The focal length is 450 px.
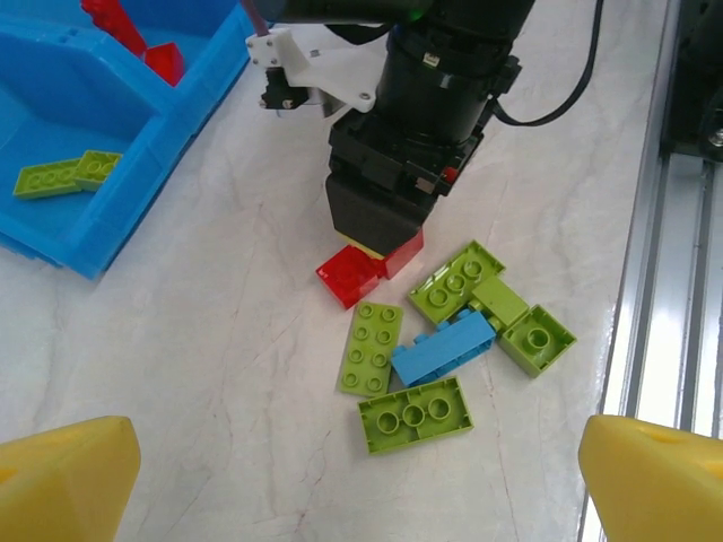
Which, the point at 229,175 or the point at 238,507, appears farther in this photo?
the point at 229,175

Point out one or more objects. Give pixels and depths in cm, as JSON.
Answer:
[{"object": "red brick", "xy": [367, 271], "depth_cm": 31.0}]

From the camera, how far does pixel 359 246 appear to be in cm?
27.3

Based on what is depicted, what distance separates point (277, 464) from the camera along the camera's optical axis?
0.933ft

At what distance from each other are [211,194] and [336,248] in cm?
12.9

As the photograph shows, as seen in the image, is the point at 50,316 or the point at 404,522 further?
the point at 50,316

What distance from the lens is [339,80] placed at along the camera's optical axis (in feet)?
0.744

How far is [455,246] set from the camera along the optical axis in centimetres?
33.1

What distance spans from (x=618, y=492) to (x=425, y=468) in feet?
0.672

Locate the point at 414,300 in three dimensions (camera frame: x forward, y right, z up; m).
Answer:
(0.304, 0.040, -0.019)

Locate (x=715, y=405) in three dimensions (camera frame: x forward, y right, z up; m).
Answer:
(0.261, 0.214, -0.079)

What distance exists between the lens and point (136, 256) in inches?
14.67

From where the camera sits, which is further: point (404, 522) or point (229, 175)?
point (229, 175)

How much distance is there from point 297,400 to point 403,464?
81mm

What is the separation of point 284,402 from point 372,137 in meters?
0.185

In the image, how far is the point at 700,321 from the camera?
283mm

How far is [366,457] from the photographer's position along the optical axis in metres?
0.278

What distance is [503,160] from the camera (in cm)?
35.7
